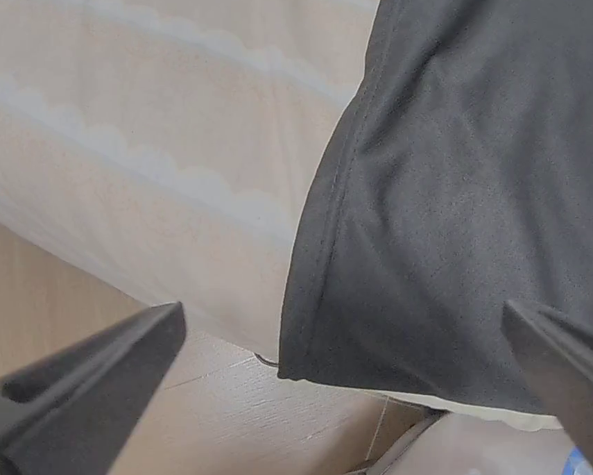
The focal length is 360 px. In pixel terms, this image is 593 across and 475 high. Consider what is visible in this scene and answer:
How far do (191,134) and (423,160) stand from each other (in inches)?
4.38

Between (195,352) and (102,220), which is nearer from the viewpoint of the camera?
(102,220)

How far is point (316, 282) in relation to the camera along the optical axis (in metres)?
0.15

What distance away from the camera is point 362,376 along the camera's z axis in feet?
0.49

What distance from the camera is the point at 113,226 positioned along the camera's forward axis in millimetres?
161

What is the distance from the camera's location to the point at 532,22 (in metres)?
0.18

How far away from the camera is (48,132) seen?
16.2 cm

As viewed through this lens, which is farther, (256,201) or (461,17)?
(461,17)

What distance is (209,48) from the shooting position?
17.3cm

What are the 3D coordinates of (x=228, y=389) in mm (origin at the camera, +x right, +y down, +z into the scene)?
(-97, 217, 512)

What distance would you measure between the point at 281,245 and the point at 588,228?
0.15 metres

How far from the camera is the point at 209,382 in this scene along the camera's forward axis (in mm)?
511

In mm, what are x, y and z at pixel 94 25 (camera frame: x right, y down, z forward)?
(-126, -117, 175)

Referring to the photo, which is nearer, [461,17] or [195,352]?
[461,17]

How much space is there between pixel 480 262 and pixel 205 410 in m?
0.47

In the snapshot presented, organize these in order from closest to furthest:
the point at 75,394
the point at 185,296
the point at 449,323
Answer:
the point at 75,394 < the point at 449,323 < the point at 185,296

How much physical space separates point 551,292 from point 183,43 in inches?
8.91

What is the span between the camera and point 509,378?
14.2 centimetres

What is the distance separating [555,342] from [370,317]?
0.08m

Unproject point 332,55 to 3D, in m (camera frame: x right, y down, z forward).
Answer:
(0.018, -0.097, 0.175)

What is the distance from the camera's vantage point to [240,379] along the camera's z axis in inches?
20.50

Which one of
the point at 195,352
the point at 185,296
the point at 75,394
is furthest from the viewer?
the point at 195,352

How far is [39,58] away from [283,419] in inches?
19.93
